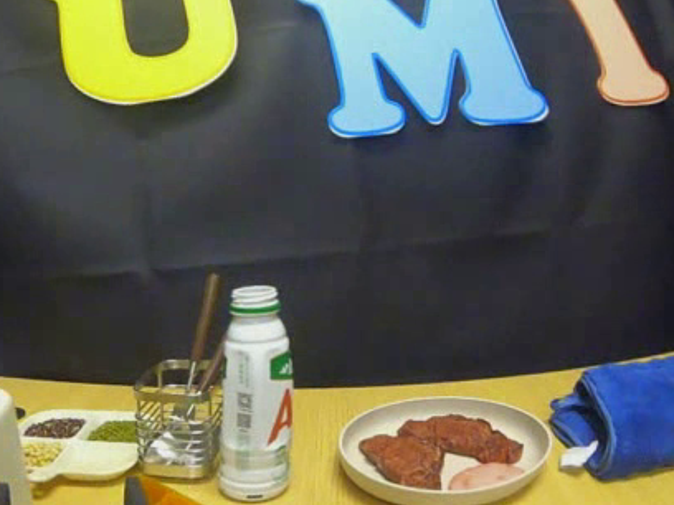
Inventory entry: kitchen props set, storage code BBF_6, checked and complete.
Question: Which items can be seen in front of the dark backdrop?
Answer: Bottle, wire basket with utensils, divided dish of beans and grains, plate of meat, blue cloth

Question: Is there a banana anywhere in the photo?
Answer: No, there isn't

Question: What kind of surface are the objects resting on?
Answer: They are on a light, wood-coloured tabletop.

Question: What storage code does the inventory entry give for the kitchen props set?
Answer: BBF_6

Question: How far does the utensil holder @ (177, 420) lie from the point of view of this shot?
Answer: 44.6 cm

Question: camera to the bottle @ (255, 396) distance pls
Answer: 40.2 cm

